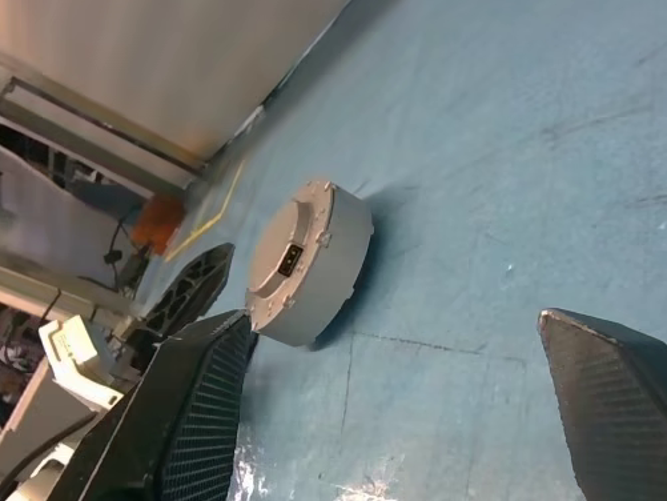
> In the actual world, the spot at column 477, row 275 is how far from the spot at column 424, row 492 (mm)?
81 millimeters
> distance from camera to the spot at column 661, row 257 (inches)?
5.6 inches
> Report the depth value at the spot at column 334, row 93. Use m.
0.490 meters
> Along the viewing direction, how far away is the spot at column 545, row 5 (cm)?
25.0 centimeters
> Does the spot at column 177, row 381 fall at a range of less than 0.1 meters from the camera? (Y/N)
Y
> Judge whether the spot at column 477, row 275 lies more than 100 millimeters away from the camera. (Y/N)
Y
